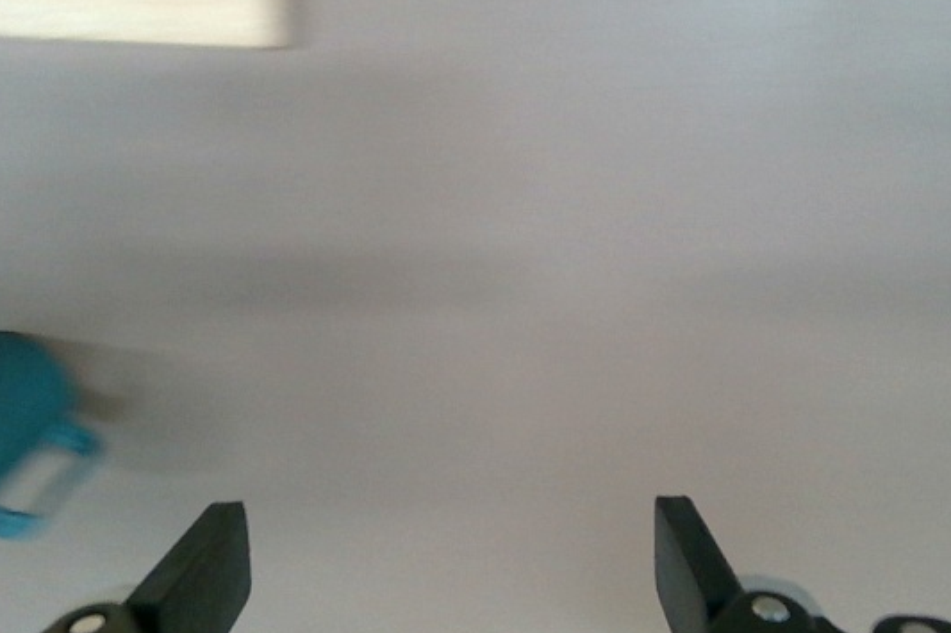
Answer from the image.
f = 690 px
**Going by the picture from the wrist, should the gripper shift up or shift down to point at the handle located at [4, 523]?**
down

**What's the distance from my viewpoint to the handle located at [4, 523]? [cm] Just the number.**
34.3

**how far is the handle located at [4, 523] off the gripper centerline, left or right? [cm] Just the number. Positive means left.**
23.5

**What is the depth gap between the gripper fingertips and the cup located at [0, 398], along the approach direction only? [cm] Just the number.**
18.3

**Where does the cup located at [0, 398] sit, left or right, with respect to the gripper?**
left

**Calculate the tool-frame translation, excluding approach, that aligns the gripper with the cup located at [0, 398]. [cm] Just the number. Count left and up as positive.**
24.0, -3.2

